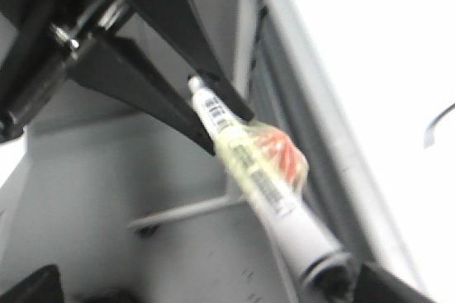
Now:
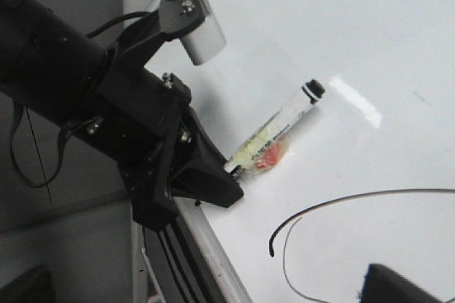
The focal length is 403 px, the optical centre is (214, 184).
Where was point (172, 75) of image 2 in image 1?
moved
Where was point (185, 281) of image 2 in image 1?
hidden
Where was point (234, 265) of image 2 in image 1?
[366, 154]
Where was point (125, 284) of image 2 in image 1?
[220, 176]
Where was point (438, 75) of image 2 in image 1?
out of view
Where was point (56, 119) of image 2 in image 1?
moved
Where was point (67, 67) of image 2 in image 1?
moved
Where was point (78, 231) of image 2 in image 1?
hidden
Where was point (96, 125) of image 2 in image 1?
moved
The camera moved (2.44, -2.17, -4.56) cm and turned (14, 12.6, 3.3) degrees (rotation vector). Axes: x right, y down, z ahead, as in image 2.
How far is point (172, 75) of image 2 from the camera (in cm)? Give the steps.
Same point in image 1: it moved, so can't triangulate
Estimated depth: about 27.5 cm
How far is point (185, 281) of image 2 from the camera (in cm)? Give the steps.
Same point in image 1: hidden, so can't triangulate
Estimated depth: about 53.2 cm
